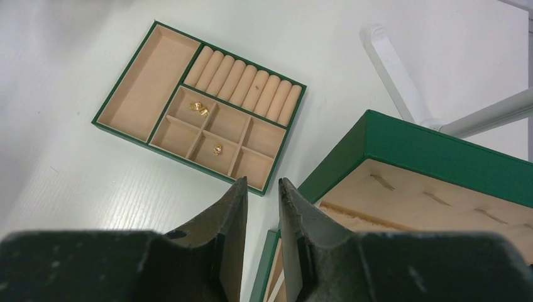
Along the gripper's pointing direction, how far is the fingertip plane from the box seen at (x=198, y=104), in meters? Just the number.
0.182

What's the approach distance from the fingertips to the white rack stand seen at (x=511, y=109), in meters? Just the number.
0.105

Is the gripper more to the left than the white rack stand seen at (x=511, y=109) is? Yes or no?
Yes.

You're trying to reach the box seen at (x=198, y=104). Move left or right?
left

